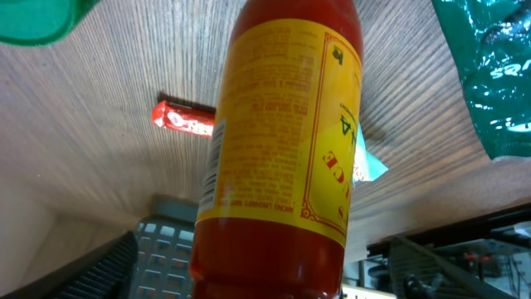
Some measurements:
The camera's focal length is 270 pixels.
I want to know the distance between the gripper fingertips and the bottle. About 19 millimetres.
